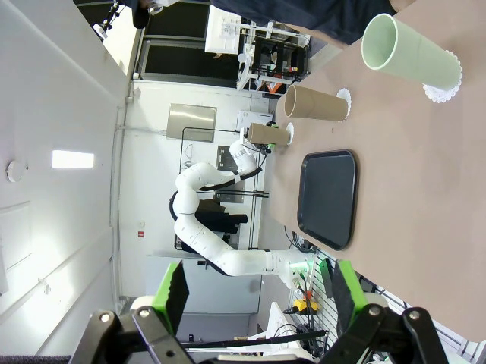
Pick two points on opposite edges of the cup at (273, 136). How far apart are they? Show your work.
Real span: about 17.8 cm
Edge pixels: (248, 132), (289, 140)
Span in pixels = sqrt((289 - 248)^2 + (140 - 132)^2) = 42 px
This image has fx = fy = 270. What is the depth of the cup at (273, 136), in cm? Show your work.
Depth = focal length * real span / span in pixels = 270 * 17.8 / 42 = 114.4 cm
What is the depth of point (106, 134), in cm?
379.7
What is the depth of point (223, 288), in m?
4.496
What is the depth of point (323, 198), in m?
0.792
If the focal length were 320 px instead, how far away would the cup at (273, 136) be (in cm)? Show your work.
Depth = focal length * real span / span in pixels = 320 * 17.8 / 42 = 135.6 cm
